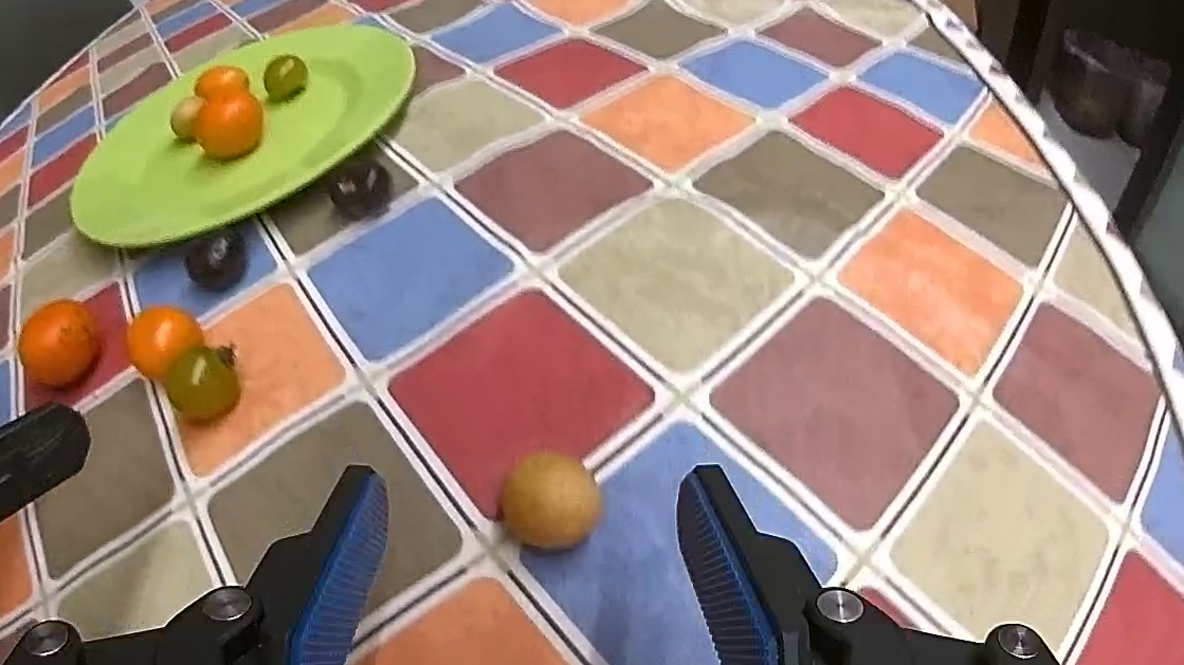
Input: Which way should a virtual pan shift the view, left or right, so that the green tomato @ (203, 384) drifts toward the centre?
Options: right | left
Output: left
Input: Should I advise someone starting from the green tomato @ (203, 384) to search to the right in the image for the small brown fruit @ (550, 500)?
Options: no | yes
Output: yes
